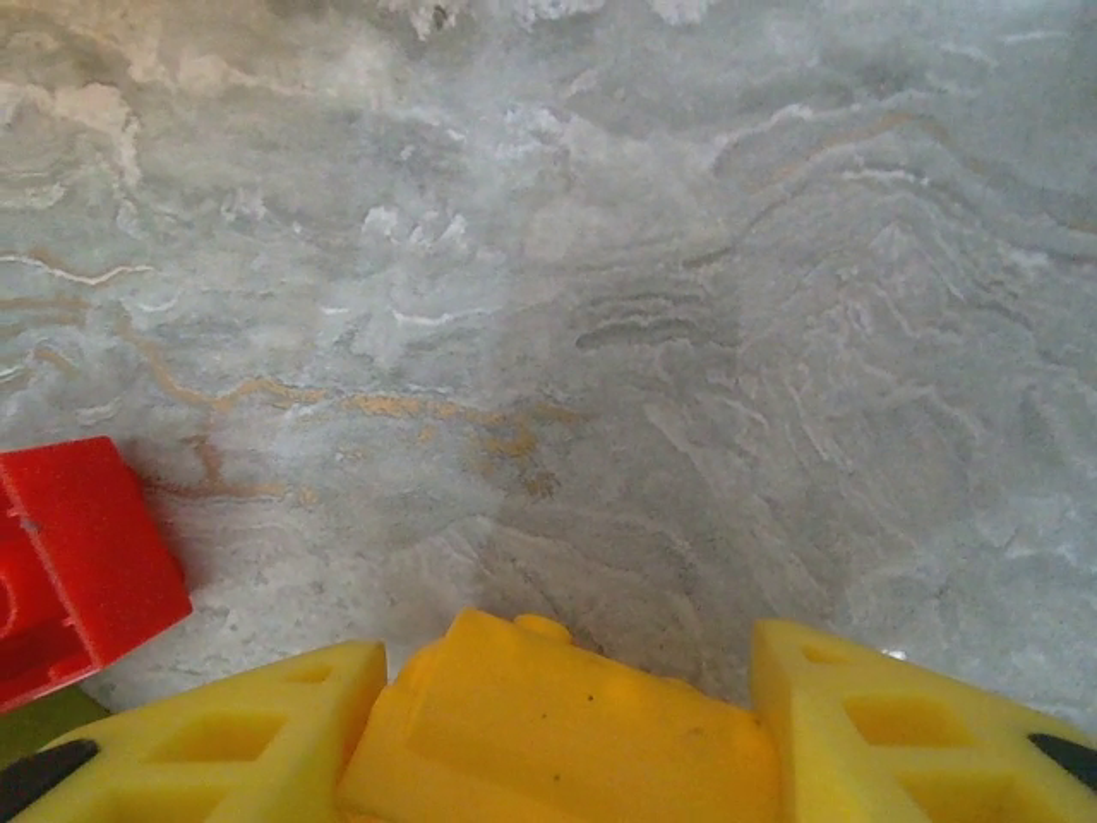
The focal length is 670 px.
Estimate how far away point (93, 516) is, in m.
0.096
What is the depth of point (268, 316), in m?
0.105
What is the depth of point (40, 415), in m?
0.112
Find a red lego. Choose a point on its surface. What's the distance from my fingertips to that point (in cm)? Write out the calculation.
Where the fingertips would meet: at (558, 665), depth ≈ 9.3 cm
Red lego: at (93, 583), depth ≈ 9.1 cm
Forward = object depth - fingertip depth = 9.1 - 9.3 = -0.2 cm
Right of the fingertips ≈ -6.4 cm
Down from the fingertips ≈ -1.2 cm
Total distance = √(forward² + right² + down²) = √((-0.2)² + (-6.4)² + (-1.2)²) = 6.5 cm
